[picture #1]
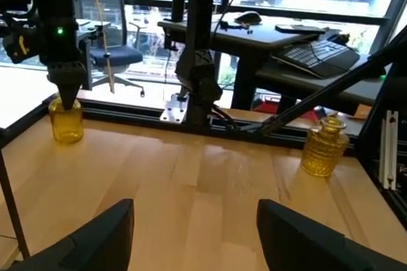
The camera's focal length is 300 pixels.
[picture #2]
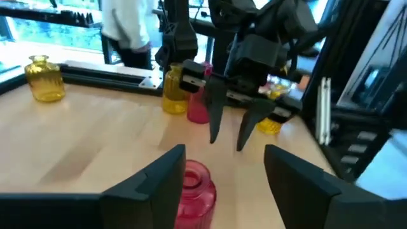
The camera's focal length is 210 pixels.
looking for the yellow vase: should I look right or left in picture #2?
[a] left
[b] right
a
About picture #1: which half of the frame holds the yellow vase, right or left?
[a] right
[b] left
a
